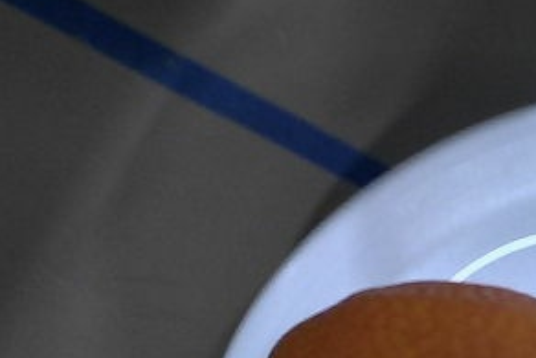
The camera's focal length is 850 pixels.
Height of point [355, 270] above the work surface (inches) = 0.9
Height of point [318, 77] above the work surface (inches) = 0.0
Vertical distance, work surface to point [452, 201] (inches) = 0.7
